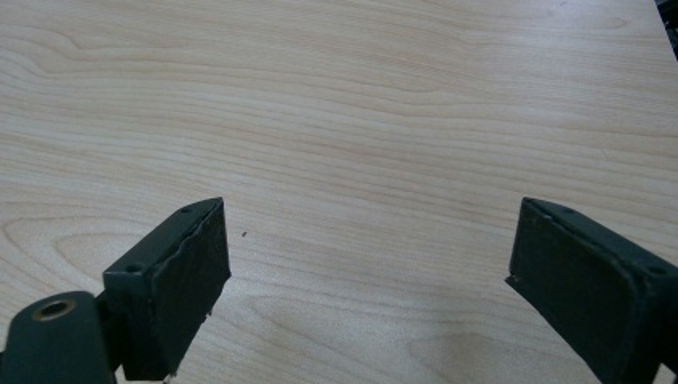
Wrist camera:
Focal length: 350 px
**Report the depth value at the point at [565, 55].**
about 19.2 cm

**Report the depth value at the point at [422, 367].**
about 10.9 cm

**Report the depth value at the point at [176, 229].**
about 7.6 cm

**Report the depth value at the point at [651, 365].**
about 6.1 cm

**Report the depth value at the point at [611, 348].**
about 6.4 cm

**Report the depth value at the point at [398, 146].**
about 16.0 cm

